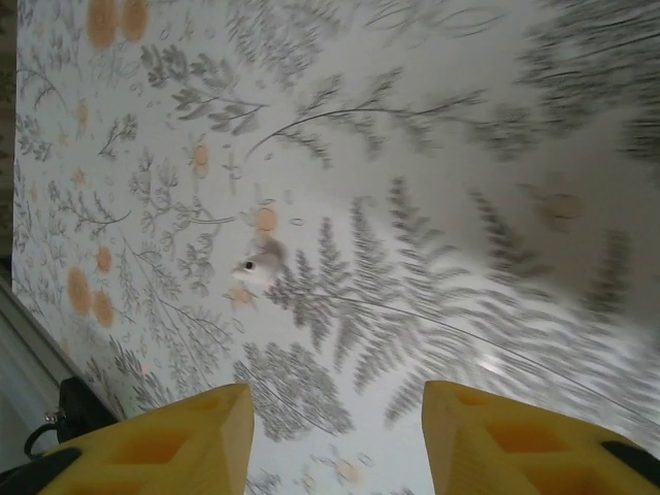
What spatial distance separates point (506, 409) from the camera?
7.4 centimetres

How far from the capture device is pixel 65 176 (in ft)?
1.04

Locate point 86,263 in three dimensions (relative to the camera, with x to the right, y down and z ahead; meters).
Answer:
(-0.193, 0.013, 0.312)

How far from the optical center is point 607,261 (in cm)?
11.8

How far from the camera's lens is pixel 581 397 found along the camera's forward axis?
12.5 cm

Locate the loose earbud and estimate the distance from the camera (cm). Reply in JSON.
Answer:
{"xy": [257, 268], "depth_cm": 18.3}

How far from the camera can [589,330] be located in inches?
4.81

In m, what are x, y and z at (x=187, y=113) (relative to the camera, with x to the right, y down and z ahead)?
(-0.081, -0.074, 0.222)

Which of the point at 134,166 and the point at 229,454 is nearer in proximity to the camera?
the point at 229,454

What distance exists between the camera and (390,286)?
16.0cm

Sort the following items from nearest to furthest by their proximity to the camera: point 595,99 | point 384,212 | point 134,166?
point 595,99
point 384,212
point 134,166

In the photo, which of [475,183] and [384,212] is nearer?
[475,183]

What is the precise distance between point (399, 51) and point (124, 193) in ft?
0.68

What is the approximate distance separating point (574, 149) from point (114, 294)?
294mm

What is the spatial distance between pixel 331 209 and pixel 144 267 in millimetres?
155

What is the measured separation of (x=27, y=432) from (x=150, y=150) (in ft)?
1.30

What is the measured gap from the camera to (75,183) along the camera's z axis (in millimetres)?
309

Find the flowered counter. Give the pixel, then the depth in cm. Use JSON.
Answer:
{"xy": [464, 155], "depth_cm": 13.9}

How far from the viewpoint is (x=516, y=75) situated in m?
0.13
